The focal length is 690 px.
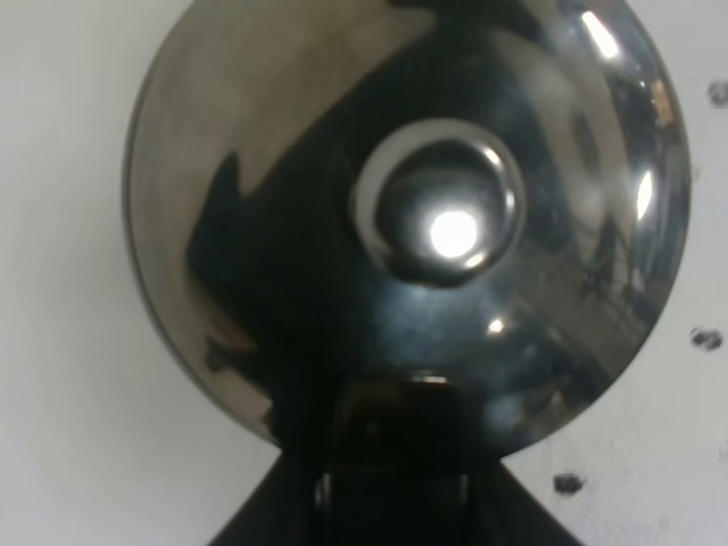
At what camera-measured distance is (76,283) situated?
0.270m

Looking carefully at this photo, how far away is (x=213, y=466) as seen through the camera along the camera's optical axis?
255 millimetres

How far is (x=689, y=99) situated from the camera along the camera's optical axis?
0.250 m

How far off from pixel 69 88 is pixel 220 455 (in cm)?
15.8

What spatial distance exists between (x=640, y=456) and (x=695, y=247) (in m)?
0.075

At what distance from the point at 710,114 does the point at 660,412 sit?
10.7cm

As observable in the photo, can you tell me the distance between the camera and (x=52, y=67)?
28.3cm

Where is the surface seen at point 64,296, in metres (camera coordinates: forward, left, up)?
(0.270, 0.116, -0.010)

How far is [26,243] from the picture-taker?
0.275 metres

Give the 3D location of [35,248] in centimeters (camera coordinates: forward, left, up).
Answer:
(27.4, 12.9, 0.9)

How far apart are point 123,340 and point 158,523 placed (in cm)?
6.9

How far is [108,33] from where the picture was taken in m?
0.282

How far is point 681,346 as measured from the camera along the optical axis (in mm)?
241

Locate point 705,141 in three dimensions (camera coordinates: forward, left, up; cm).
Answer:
(24.7, -12.1, 4.6)

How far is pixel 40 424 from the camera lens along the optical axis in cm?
26.5

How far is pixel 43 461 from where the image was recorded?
263 millimetres

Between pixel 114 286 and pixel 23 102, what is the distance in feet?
0.283
